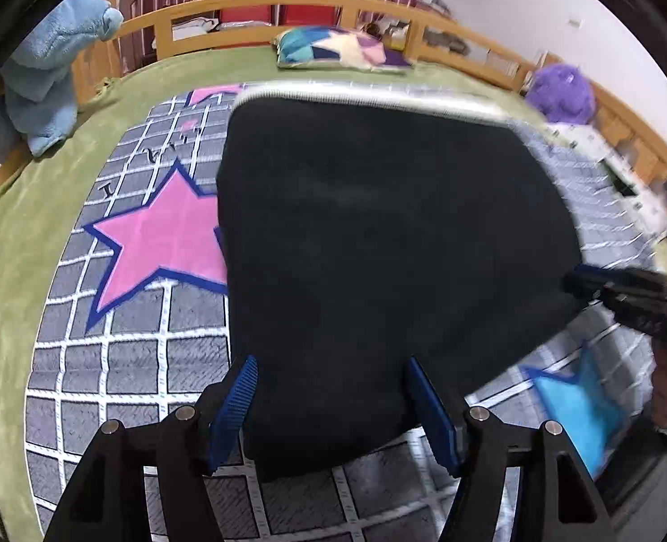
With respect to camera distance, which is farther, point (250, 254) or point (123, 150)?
point (123, 150)

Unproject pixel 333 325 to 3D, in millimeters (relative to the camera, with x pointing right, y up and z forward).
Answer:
(0, -25, 124)

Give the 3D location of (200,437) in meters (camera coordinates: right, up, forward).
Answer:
(-0.037, -0.046, 0.060)

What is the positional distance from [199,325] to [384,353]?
10.2cm

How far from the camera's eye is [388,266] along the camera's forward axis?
144 mm

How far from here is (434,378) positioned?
0.090 metres

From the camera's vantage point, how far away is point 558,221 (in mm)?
193

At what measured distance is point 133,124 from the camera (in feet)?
1.060

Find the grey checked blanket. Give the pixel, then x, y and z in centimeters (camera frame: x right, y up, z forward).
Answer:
[124, 358], at (-12.1, -4.8, 12.0)

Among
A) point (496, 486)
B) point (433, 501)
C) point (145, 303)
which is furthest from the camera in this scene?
point (145, 303)

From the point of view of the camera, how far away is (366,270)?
0.461ft

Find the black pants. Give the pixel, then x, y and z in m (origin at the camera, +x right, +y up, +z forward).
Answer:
(393, 245), at (0.033, 0.014, 0.150)

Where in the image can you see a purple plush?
(559, 93)

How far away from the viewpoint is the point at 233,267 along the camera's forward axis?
0.137m

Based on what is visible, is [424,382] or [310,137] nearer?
[424,382]

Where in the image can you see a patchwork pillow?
[339,48]

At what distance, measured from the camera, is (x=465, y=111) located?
0.750ft

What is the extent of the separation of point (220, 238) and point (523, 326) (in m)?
0.214

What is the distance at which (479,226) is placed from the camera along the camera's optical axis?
16.8cm

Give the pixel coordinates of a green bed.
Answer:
(16, 227)

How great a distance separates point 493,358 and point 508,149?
0.691 ft

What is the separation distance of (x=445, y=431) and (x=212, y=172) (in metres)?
0.262
